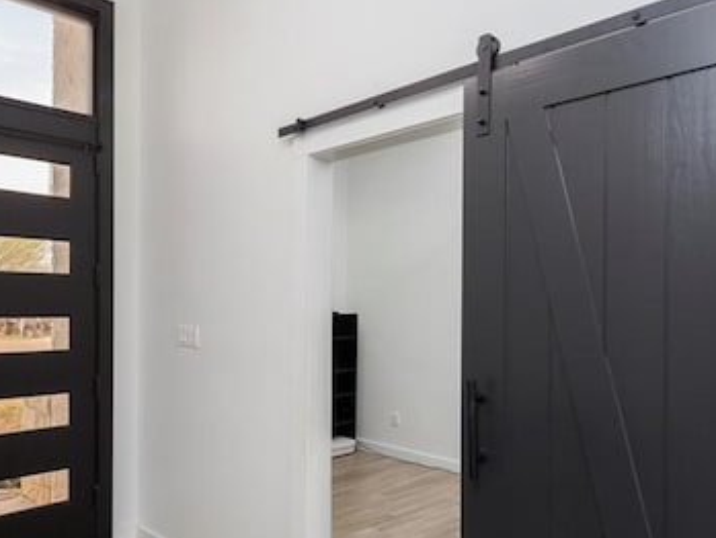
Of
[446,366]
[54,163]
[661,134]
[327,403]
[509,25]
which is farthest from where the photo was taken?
[446,366]

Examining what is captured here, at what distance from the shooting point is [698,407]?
5.24 feet

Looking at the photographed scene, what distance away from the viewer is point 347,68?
254 centimetres

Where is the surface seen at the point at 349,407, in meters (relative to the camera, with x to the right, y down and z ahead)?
(-0.12, 1.47, 6.20)

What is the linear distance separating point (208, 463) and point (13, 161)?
2.00 meters

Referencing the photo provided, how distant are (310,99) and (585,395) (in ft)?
5.45

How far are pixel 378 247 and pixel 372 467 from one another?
221 centimetres

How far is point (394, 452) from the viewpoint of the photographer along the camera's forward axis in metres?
5.87

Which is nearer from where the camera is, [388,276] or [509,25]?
[509,25]

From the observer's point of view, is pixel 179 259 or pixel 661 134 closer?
pixel 661 134

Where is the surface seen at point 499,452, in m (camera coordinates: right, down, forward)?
(0.43, 0.58, 1.91)

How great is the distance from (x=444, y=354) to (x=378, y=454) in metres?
1.26

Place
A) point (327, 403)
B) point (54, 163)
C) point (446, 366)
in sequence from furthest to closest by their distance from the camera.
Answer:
point (446, 366) > point (54, 163) > point (327, 403)

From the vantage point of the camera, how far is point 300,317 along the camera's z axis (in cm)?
262

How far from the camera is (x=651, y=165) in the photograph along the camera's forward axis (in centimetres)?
169

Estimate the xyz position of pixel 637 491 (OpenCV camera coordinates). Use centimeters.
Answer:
(71, 59, 166)

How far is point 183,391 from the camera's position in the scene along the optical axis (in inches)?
128

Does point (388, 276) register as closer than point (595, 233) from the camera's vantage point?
No

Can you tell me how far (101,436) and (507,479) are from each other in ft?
8.17

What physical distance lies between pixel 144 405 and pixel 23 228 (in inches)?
51.4

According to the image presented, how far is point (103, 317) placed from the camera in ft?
11.0

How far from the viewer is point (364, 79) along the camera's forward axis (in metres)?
2.48

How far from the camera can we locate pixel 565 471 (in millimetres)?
1765
